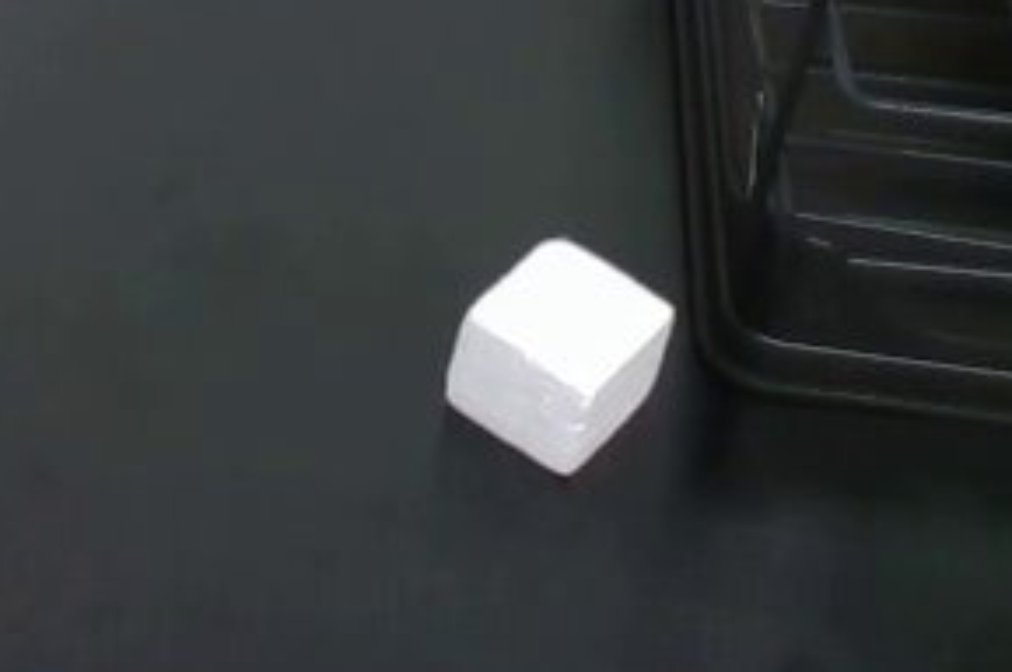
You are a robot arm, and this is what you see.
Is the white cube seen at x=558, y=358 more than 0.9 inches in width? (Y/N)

Y.

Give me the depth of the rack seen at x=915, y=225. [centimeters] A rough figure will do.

53 centimeters.

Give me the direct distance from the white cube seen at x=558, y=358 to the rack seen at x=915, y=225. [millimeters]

122 millimeters.

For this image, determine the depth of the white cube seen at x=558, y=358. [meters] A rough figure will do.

0.45 meters.

